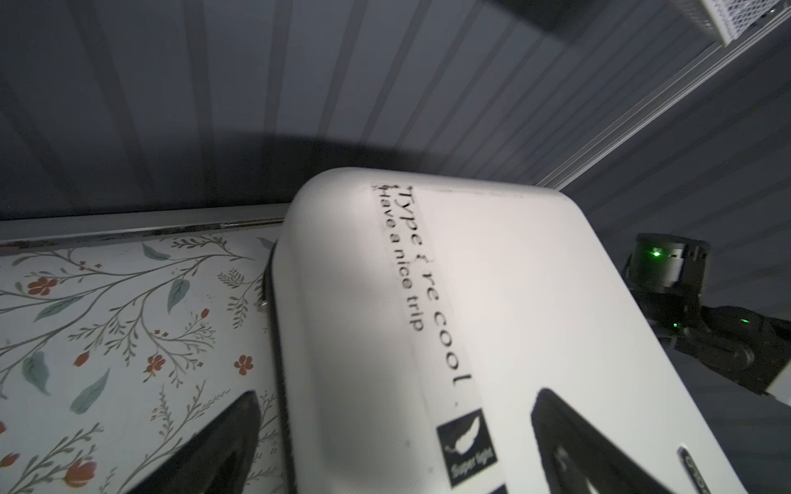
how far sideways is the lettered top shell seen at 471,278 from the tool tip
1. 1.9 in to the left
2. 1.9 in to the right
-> 2.
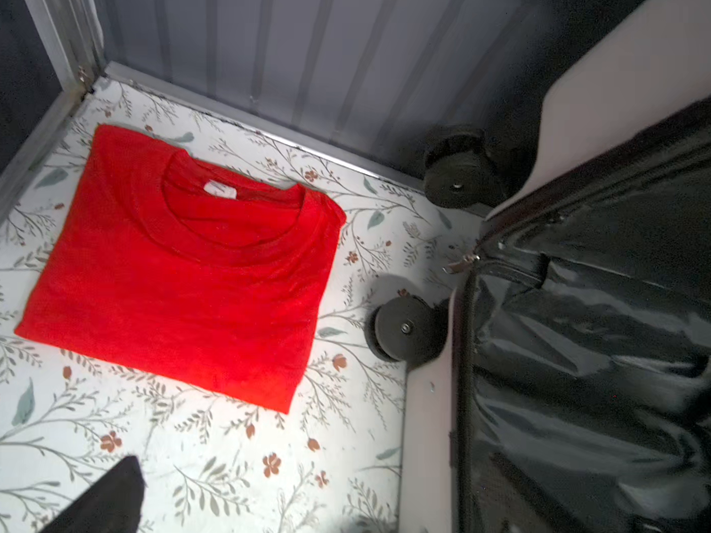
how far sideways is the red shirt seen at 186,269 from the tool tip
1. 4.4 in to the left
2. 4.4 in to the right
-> 1.
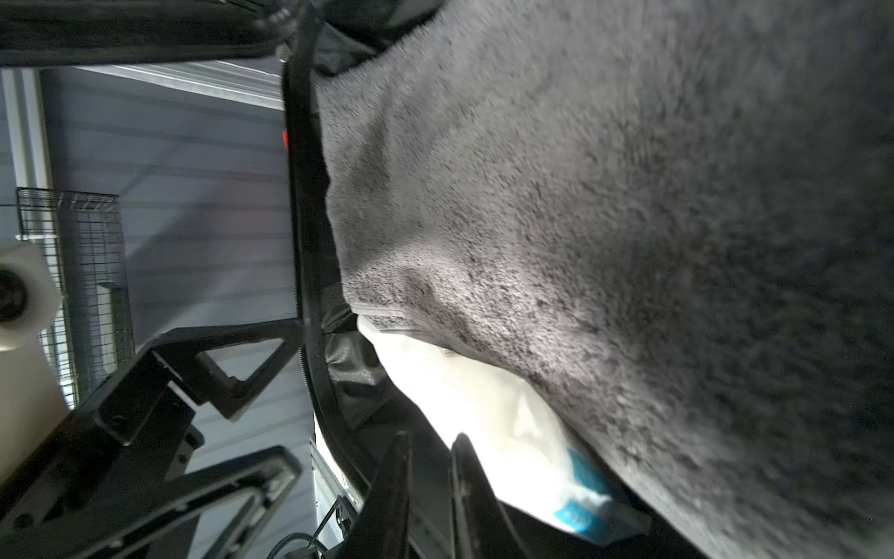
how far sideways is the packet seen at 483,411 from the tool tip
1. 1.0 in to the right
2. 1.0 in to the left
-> 1.
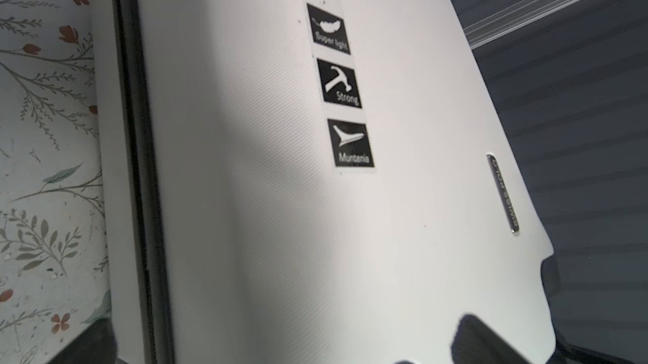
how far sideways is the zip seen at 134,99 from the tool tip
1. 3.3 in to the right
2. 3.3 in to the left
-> 2.
